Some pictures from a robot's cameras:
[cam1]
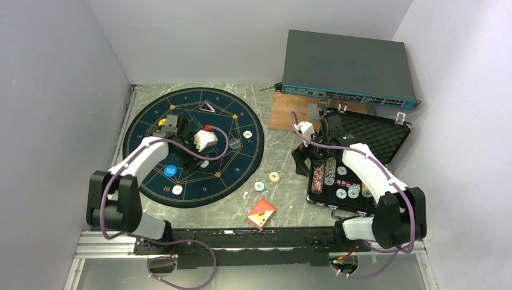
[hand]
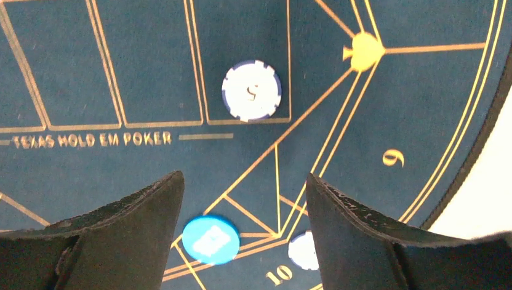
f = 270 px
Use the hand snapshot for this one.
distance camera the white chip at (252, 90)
From the lens, the white chip at (252, 90) is about 17.9 cm away.
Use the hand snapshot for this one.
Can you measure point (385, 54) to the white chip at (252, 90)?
The estimated distance from the white chip at (252, 90) to point (385, 54) is 8.7 cm.
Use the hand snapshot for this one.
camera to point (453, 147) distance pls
In camera coordinates, point (453, 147) has a depth of 18.4 cm.
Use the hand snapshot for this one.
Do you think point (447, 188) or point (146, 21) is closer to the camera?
Looking at point (447, 188) and point (146, 21), the camera sits closer to point (146, 21).
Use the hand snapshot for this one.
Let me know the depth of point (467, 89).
The depth of point (467, 89) is 16.9 cm.
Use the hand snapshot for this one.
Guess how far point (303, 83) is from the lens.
Point (303, 83) sits 17.7 cm from the camera.
